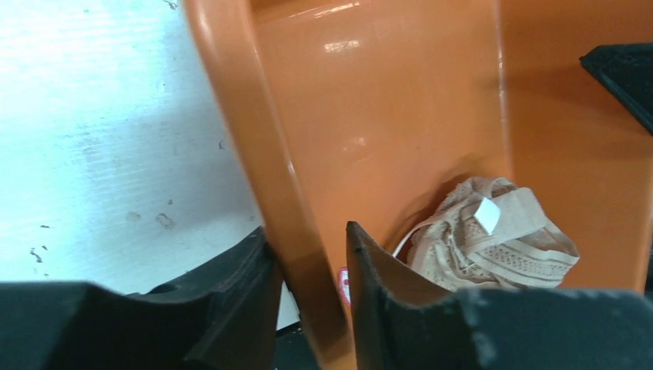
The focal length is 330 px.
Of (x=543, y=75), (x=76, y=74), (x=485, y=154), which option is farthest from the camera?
(x=485, y=154)

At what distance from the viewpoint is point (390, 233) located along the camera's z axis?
0.870 feet

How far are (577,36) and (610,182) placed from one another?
0.369 feet

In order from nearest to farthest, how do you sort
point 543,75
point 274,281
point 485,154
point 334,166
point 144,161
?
point 274,281
point 144,161
point 334,166
point 543,75
point 485,154

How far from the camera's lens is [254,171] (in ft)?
0.33

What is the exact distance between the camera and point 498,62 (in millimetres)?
273

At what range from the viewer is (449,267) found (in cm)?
25.9

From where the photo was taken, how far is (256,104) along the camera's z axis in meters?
0.10

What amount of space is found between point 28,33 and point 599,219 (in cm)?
39.0

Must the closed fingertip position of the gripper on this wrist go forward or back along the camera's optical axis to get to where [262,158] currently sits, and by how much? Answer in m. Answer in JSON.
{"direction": "back", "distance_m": 0.048}

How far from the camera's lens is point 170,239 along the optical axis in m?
0.20

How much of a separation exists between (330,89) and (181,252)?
0.459 ft

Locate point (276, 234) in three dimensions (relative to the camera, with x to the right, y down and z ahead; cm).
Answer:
(-1.6, 1.5, 11.1)

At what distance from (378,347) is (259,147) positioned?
65 millimetres

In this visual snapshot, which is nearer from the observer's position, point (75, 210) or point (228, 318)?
point (228, 318)

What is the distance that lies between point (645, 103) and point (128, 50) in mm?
282

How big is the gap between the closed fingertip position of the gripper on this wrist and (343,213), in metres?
0.10

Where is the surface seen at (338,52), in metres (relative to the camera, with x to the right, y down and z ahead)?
(0.009, -0.088, 0.212)

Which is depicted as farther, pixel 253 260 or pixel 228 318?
pixel 253 260

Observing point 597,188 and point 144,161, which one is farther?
point 597,188

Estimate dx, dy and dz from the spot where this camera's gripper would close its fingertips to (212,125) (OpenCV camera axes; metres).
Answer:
(-0.061, -0.054, 0.045)

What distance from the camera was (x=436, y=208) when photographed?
0.28 metres

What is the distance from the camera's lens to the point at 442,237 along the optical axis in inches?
10.05

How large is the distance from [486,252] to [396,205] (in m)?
0.08

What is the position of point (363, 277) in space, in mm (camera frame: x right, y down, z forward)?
(10, 23, 88)

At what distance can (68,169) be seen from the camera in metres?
0.17

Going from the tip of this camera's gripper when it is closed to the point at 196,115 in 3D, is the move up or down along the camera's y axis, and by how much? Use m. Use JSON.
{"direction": "up", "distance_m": 0.059}
